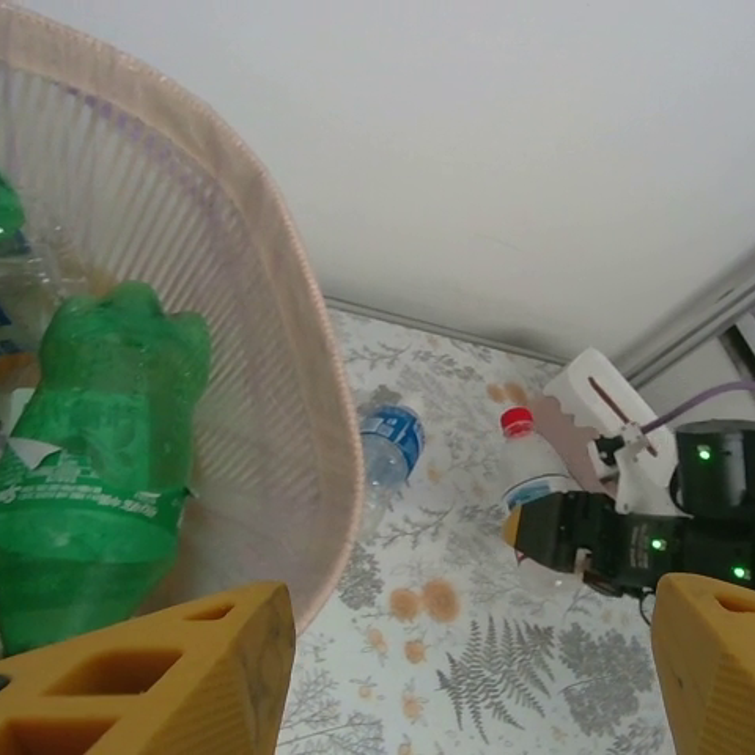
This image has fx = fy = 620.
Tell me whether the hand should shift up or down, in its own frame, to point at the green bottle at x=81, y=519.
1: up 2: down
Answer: 2: down
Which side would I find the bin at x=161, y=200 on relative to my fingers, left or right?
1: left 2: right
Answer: 1: left
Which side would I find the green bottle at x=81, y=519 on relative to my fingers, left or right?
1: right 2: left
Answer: 2: left
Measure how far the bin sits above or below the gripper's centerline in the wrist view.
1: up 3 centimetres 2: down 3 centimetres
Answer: 1: up 3 centimetres
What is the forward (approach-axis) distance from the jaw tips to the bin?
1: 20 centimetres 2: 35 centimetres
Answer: 1: 20 centimetres
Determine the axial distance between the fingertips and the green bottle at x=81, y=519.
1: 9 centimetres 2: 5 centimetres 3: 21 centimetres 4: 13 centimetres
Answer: 1: 9 centimetres
